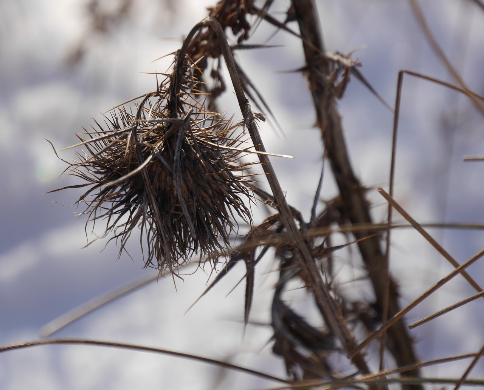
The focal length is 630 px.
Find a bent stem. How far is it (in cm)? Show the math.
Position in the image: (277, 193)
Edges: (197, 23), (362, 371)
Apparent span = √((362 - 197)² + (371 - 23)²) = 385 px
Physical span ≈ 8.5 cm
Depth = focal length × physical span / apparent span = 630 × 8.5 / 385 = 13.9 cm
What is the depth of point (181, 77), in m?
0.14
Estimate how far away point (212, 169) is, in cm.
13.4
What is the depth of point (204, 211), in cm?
13.6
